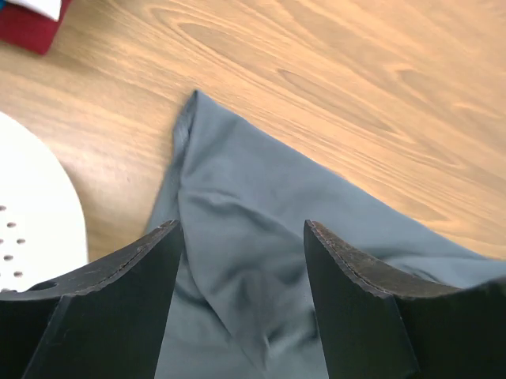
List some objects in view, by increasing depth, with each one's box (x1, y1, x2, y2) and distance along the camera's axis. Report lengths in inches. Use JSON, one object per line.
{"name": "dark red object", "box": [0, 0, 71, 54], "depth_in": 8.0}
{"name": "gray cloth", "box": [149, 92, 506, 379], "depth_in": 10.2}

